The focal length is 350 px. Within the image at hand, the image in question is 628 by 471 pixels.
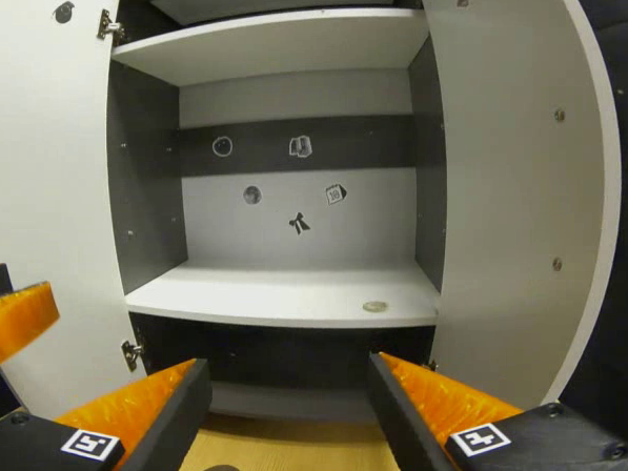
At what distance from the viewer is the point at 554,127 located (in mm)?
162

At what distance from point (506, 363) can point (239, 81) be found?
2.396ft

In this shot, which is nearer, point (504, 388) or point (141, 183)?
point (504, 388)

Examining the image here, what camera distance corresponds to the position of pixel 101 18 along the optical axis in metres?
0.34

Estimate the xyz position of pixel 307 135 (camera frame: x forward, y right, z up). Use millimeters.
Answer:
(657, -10, 233)

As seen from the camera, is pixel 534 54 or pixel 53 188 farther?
pixel 53 188

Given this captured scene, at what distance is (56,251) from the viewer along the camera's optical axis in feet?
1.06

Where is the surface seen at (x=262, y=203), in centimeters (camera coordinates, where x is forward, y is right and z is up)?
(69.6, -10.8, 7.6)

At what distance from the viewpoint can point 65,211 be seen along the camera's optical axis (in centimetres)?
34.2

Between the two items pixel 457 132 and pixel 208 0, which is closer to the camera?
pixel 457 132

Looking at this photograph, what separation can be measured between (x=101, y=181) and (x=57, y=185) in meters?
0.09

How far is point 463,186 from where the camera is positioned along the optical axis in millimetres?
334

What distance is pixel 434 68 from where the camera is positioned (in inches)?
16.25

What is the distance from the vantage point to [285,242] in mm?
706

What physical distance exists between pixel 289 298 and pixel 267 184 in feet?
1.00

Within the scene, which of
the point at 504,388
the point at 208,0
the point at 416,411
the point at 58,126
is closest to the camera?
the point at 416,411

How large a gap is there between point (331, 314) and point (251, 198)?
37.0 cm

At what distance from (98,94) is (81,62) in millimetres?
66

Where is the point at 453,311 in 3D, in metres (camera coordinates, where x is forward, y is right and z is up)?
(0.354, 0.162, -0.101)

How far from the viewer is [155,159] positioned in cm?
58.0

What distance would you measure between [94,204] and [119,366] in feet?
0.93

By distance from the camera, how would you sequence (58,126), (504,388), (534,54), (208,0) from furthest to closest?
(208,0) → (58,126) → (504,388) → (534,54)

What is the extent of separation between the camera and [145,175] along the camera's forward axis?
54.9 cm
